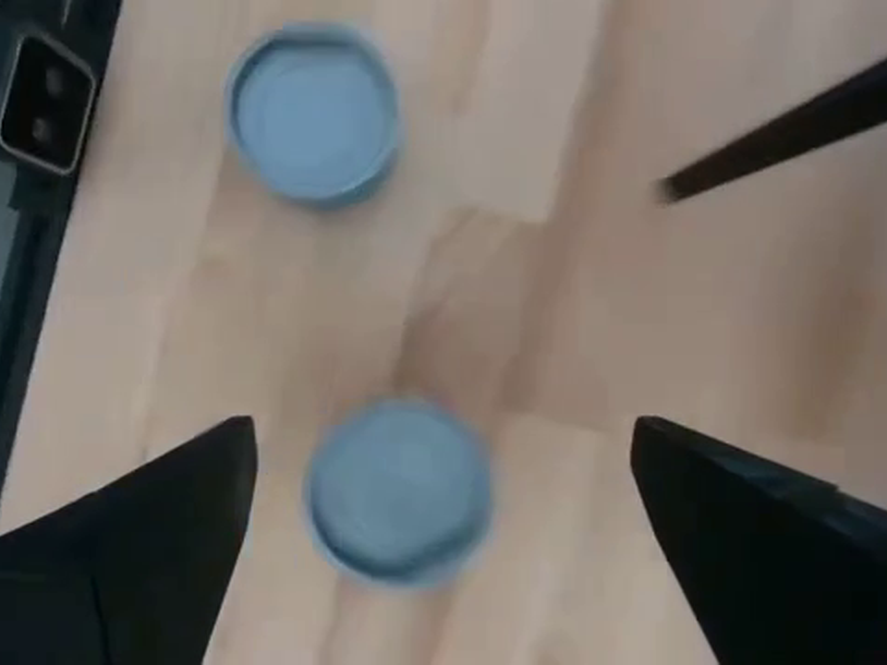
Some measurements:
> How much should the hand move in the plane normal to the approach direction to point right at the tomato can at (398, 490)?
1.0 centimetres to the left, then 6.7 centimetres down
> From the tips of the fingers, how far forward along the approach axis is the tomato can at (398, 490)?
8.0 centimetres
